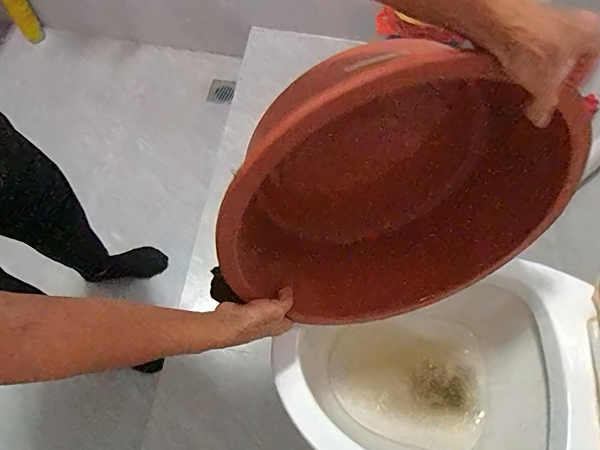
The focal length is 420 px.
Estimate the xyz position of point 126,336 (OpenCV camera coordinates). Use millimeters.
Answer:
(-157, 101, 377)

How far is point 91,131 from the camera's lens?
135.4 centimetres

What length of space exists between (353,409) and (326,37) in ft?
3.578

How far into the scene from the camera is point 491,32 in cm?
28.8

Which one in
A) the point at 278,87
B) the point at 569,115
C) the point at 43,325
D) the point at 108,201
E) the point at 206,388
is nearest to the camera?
the point at 43,325

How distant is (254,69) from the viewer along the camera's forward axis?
1.397 meters

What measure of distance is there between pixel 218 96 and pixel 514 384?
46.47 inches

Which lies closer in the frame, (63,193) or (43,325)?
(43,325)

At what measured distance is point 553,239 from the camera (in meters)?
1.084

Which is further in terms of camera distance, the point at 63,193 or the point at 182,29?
the point at 182,29

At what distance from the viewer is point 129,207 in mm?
1234

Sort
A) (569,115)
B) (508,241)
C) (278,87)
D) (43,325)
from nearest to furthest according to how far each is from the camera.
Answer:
(43,325)
(569,115)
(508,241)
(278,87)

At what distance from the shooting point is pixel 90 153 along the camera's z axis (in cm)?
132.1

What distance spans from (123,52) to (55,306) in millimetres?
1364

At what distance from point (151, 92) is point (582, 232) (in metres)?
1.357

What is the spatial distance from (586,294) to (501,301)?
153 mm

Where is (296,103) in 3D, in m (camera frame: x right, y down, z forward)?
(-0.004, -0.120, 0.412)

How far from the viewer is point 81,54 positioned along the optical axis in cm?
144.4

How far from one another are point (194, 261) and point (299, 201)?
0.633 metres

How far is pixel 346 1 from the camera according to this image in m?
1.224

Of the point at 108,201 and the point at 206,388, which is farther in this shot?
the point at 108,201

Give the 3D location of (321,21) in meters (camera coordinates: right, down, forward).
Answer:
(0.066, -0.642, 1.314)

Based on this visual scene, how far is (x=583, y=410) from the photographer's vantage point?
55.7cm
